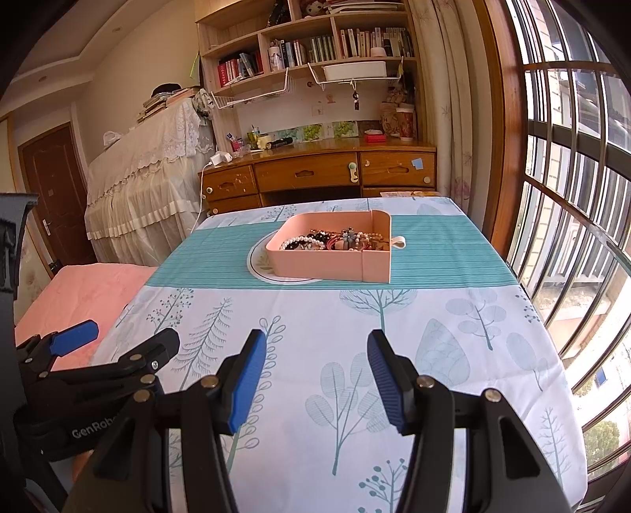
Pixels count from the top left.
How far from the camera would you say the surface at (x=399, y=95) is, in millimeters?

About 1026 millimeters

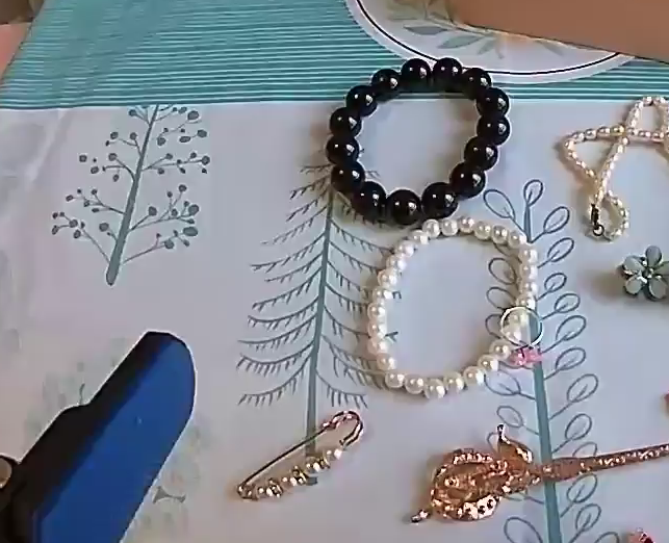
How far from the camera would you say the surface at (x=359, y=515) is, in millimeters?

About 218 millimeters

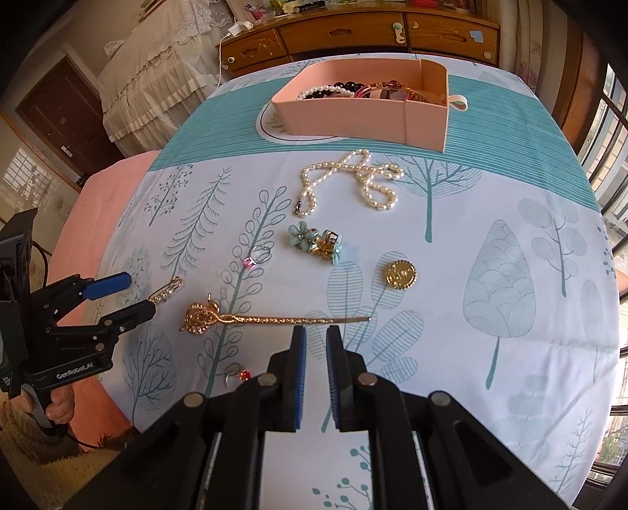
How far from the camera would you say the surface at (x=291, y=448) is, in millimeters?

About 122 millimeters

